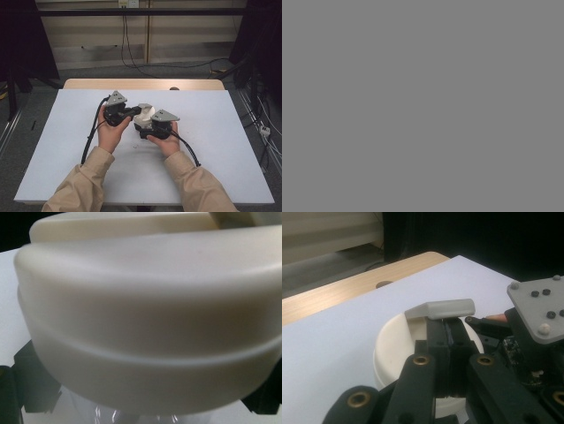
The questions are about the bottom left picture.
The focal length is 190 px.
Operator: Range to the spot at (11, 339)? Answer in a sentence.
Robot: Relative to the camera, the spot at (11, 339) sits at a depth of 17.2 centimeters.
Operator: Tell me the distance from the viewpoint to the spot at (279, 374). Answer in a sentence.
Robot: The distance between the lens and the spot at (279, 374) is 7.4 centimeters.
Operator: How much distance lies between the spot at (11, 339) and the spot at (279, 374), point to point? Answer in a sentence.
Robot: The actual distance between the spot at (11, 339) and the spot at (279, 374) is close to 19.9 centimeters.
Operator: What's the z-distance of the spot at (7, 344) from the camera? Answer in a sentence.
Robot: The spot at (7, 344) is at a depth of 16.6 centimeters.
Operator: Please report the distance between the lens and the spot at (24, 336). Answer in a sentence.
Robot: The camera sees the spot at (24, 336) at a depth of 17.6 centimeters.
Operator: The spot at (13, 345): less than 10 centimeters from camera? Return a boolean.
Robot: False
